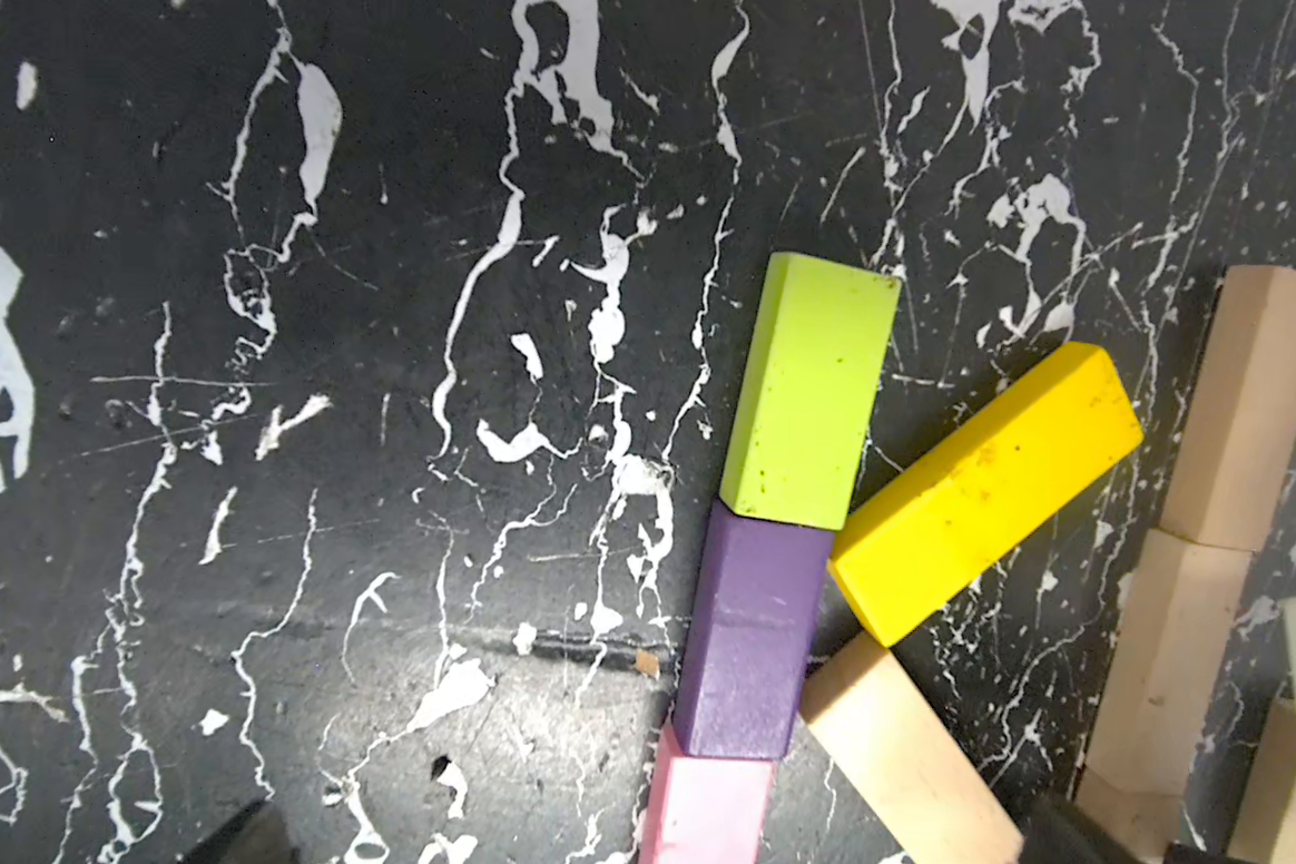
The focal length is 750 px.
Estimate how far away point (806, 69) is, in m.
0.18
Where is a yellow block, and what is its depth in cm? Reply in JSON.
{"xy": [1050, 434], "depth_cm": 19.8}
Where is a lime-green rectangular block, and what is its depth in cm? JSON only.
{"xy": [827, 310], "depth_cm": 17.8}
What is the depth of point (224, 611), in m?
0.18
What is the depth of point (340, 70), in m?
0.16
